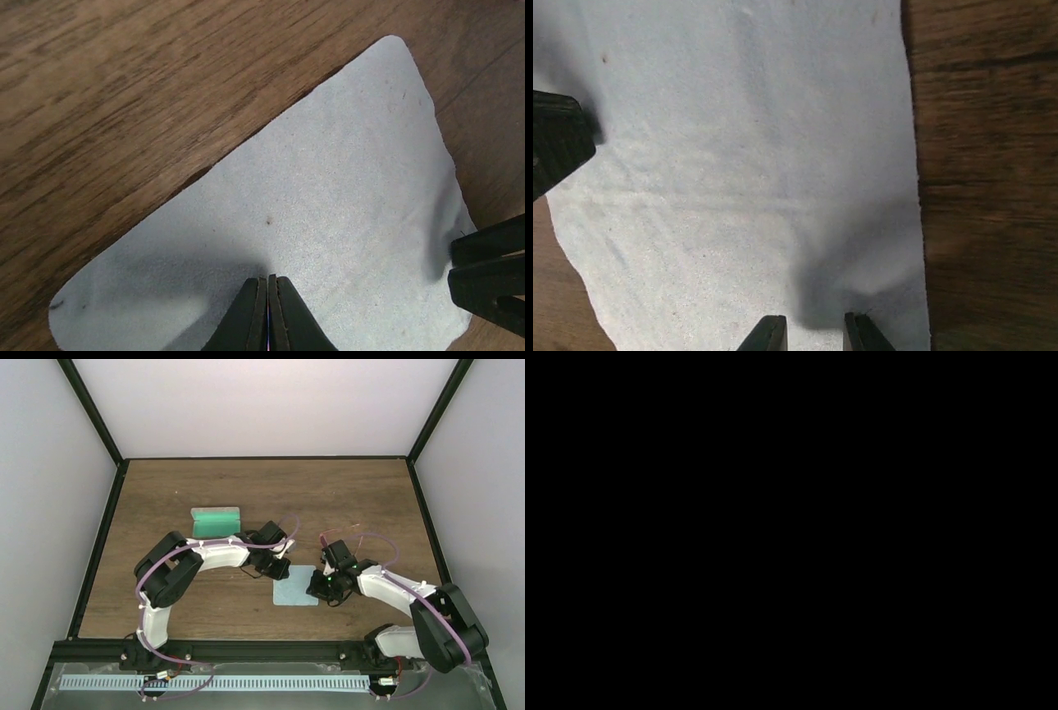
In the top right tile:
the cloth at pixel <731, 137> lateral side vs the fingertips:
left
wrist-cam vertical offset from the gripper's centerline to the cloth at pixel <731, 137>:
up 5 centimeters
